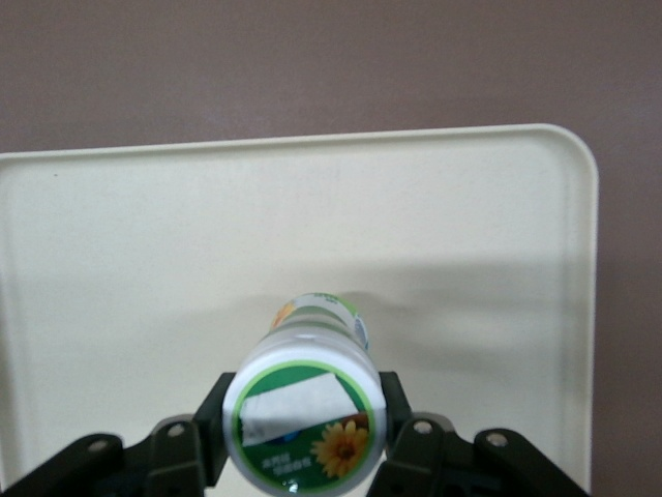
Question: distance from camera to the green gum at x=307, y=415 (cm)?
Answer: 12.6

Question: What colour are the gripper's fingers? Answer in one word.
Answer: Black

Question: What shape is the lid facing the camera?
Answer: Round

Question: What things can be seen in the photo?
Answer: A tray, a labelled container, a brown surface and black gripper fingers

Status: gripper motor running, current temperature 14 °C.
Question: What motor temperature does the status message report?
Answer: The status message reports a motor temperature of 14 °C.

